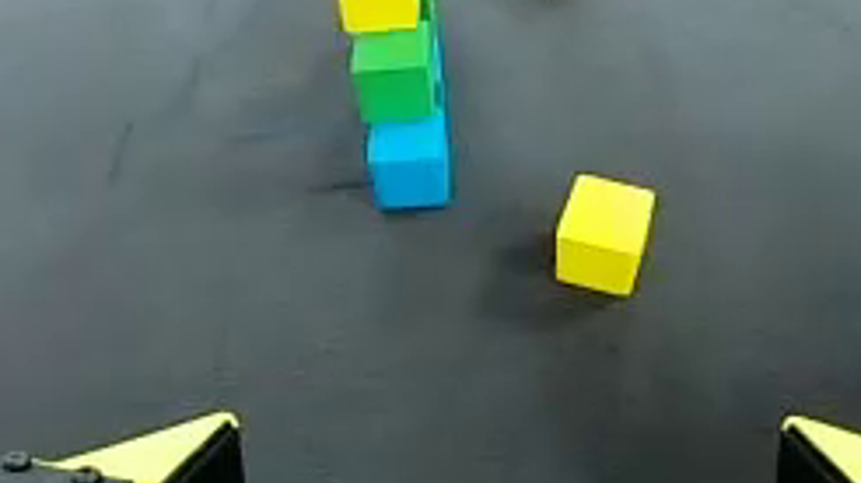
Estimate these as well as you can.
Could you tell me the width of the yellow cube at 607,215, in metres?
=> Probably around 0.033 m.
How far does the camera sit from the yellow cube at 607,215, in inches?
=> Close to 10.6 in.
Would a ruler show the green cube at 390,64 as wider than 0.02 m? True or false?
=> true
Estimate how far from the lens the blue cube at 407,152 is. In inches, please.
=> Looks like 11.5 in.
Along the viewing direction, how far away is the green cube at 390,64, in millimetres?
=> Close to 285 mm.
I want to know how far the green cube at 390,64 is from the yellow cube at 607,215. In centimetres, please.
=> roughly 10.2 cm
